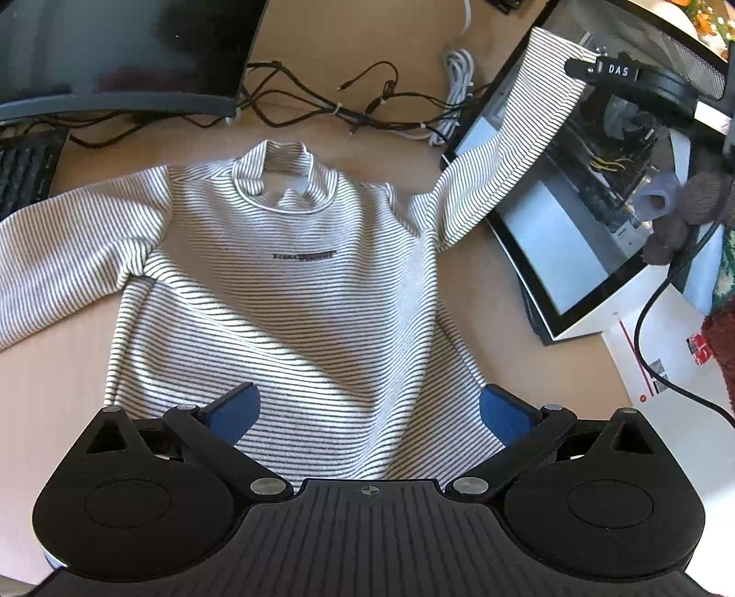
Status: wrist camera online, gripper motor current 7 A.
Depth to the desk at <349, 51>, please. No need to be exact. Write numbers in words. Thirty-eight centimetres
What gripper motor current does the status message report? The reported gripper motor current is 7 A.
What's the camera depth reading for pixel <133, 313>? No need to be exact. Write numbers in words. Nineteen centimetres
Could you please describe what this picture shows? A striped long-sleeved garment is spread out on a desk among a screen, a keyboard, cables and a computer case, with a black gripper with blue pads in the foreground and another black device holding up one sleeve.
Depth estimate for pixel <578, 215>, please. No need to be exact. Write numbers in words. Thirty-four centimetres
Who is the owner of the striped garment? The photo does not indicate who owns the garment.
